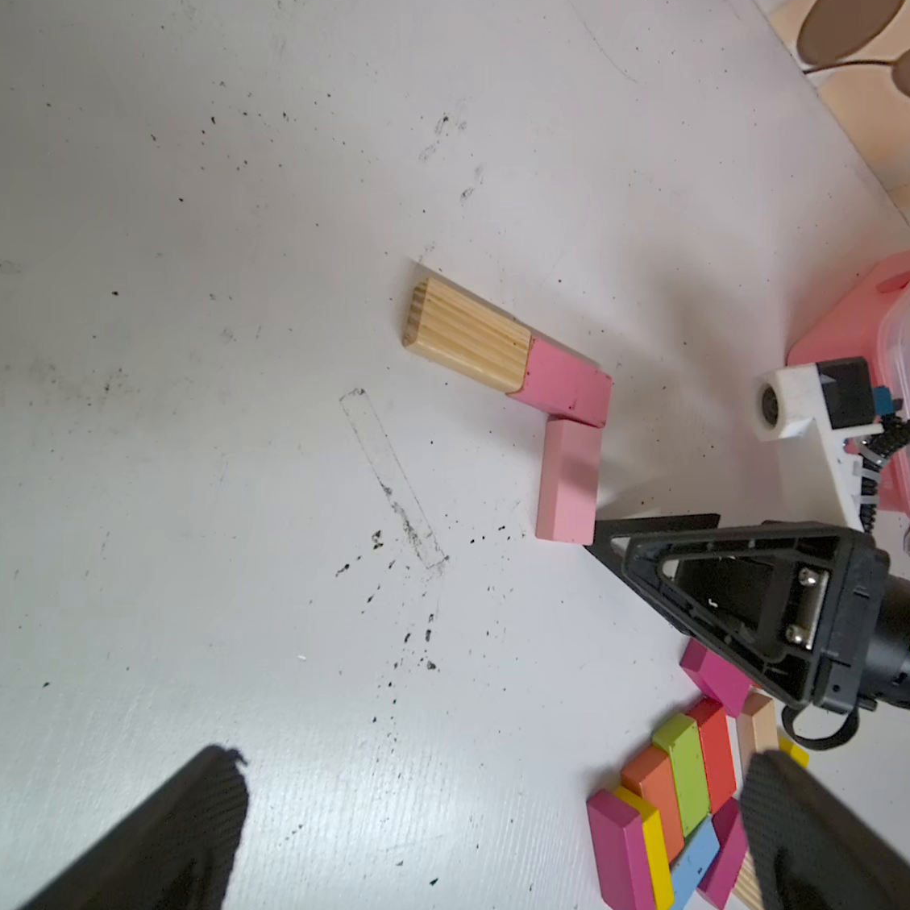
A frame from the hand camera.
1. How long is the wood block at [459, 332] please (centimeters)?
6.1 centimeters
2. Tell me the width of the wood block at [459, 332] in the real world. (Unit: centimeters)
3.3 centimeters
